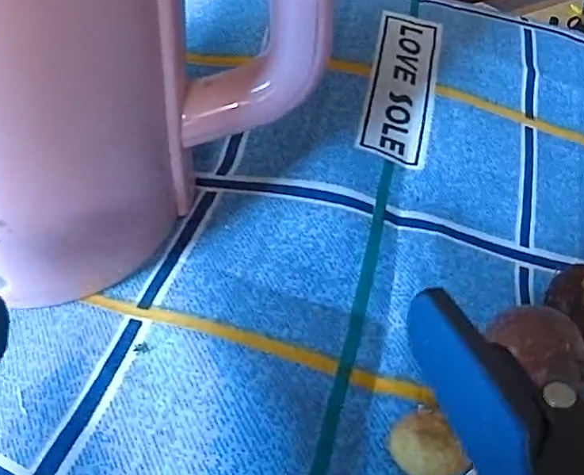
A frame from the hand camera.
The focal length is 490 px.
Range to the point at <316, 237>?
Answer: About 20.7cm.
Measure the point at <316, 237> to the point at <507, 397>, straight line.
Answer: About 13.5cm.
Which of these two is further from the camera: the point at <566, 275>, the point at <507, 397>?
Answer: The point at <566, 275>.
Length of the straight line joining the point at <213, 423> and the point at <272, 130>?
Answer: About 14.8cm.
